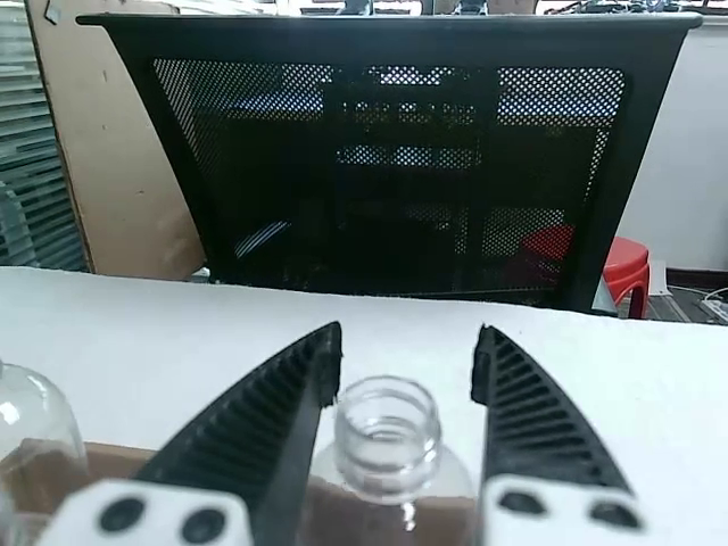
What is the distance between the camera and point (342, 130)?
Options: 22.5 in | 12.2 in
-> 22.5 in
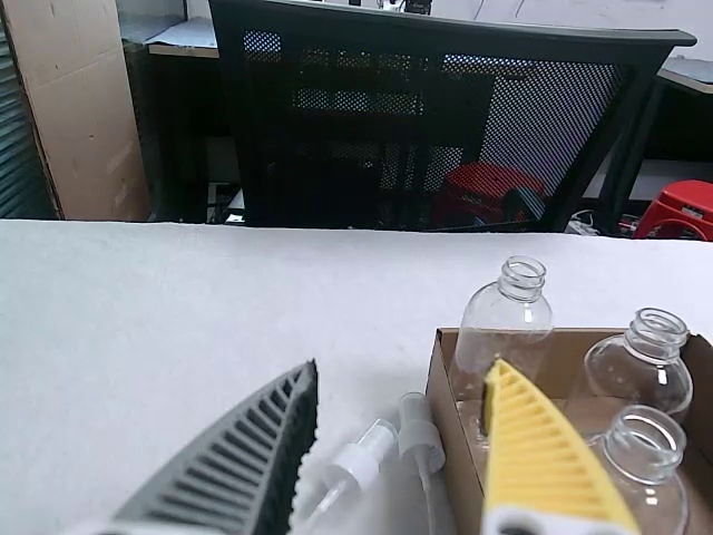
What is the distance between the camera and point (427, 98)?
Options: 19.5 in | 13.6 in | 27.9 in | 40.1 in
-> 27.9 in
